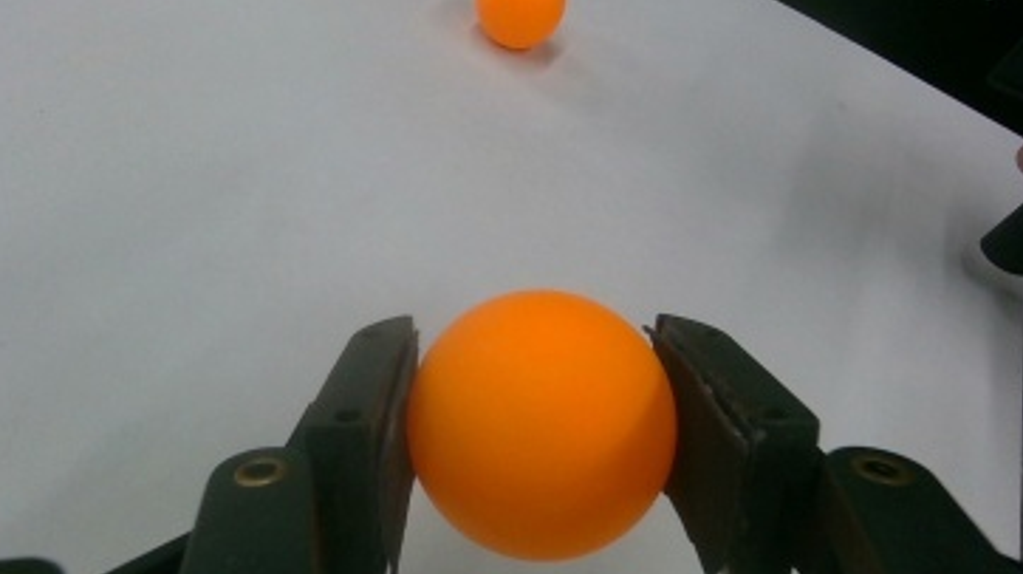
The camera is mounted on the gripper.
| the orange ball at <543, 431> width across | 3.5cm |
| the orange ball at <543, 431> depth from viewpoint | 6.7cm |
